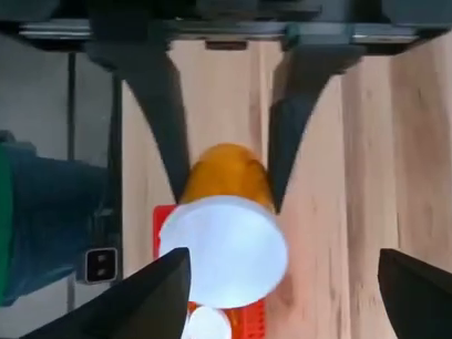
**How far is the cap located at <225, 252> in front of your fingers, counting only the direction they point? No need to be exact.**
The cap located at <225, 252>: 0.01 m.

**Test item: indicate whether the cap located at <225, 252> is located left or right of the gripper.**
My answer: left.

